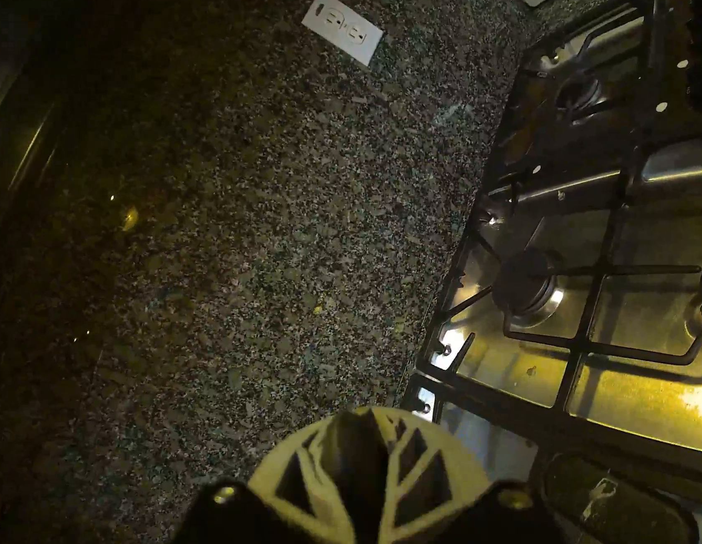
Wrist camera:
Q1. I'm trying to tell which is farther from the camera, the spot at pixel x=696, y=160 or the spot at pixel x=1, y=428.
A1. spot at pixel x=1, y=428

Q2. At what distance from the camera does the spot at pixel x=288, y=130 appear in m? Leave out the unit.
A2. 0.554

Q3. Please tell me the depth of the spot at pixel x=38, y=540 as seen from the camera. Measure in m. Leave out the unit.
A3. 0.409

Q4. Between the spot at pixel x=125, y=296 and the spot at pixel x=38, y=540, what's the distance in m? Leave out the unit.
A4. 0.329

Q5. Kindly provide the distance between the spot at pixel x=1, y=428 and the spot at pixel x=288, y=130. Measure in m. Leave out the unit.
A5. 0.512

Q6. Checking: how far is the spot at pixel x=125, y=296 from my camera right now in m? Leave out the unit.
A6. 0.471

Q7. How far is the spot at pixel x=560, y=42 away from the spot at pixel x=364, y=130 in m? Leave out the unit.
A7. 0.328

